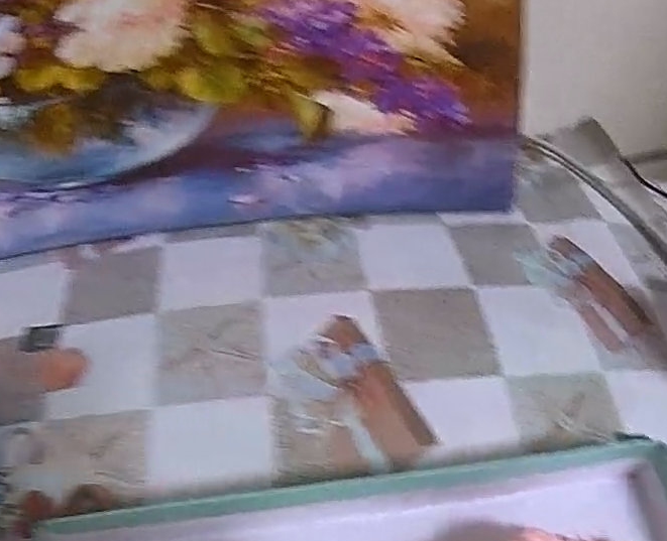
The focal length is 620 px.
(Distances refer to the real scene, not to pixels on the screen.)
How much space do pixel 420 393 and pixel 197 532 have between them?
13.4cm

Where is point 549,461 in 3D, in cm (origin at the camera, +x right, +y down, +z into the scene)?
(10.1, 8.0, 26.3)

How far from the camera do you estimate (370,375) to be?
323mm

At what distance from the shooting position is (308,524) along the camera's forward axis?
256 millimetres

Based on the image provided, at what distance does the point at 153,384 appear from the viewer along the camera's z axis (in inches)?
12.52

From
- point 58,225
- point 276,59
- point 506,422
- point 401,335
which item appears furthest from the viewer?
point 58,225

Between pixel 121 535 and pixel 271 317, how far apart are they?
0.151m

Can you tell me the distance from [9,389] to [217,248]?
15.8cm

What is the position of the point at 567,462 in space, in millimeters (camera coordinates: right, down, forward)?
(111, 81, 264)

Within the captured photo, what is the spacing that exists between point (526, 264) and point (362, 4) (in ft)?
0.621

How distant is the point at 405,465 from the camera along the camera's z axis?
0.284 m

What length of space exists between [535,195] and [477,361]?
180 millimetres

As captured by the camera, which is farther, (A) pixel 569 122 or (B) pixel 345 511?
(A) pixel 569 122

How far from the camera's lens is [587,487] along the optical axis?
0.276 meters

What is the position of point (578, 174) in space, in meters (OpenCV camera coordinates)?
(0.196, -0.088, 0.473)

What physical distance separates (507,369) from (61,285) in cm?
27.9

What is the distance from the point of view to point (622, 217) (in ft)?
1.446

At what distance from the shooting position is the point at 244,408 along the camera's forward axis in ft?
1.007

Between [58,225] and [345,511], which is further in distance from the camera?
[58,225]

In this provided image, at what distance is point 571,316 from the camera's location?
0.360 meters

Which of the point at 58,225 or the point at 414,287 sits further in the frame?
the point at 58,225

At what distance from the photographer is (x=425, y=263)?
1.273 feet

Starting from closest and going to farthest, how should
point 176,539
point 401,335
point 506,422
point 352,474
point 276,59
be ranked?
1. point 176,539
2. point 352,474
3. point 506,422
4. point 401,335
5. point 276,59
